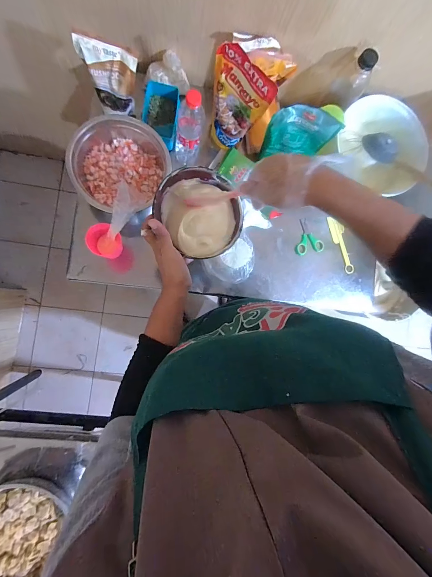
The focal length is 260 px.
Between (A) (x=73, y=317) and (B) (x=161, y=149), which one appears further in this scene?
(A) (x=73, y=317)

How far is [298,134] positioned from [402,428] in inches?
26.21

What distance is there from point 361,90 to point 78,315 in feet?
4.66

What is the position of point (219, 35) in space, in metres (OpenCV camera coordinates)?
(0.007, -0.595, 0.612)

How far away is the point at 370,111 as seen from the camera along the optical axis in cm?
72.7

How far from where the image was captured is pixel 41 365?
1.29 m

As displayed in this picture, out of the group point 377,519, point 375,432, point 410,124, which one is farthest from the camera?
point 410,124

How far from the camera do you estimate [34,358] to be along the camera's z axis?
1292 mm

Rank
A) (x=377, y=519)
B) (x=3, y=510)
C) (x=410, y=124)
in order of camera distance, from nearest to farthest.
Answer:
(x=377, y=519) < (x=3, y=510) < (x=410, y=124)

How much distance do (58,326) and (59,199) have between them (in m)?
0.65

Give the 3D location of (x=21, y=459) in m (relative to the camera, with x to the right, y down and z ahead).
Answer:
(-0.515, 0.450, 0.696)

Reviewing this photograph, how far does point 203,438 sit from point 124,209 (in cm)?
48.4

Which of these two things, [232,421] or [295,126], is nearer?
[232,421]

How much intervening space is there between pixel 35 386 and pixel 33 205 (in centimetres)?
91.8

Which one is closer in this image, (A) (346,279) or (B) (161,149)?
(B) (161,149)

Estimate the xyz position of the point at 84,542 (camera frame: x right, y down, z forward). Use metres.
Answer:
(-0.095, 0.185, 0.192)

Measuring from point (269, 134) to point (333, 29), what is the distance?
0.807 ft

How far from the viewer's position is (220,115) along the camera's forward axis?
667mm

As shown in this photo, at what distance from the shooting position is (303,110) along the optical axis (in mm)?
560

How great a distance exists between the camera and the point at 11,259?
127.5 centimetres

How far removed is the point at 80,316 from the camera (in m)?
1.35

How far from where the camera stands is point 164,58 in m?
0.67

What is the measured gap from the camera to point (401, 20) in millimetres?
544
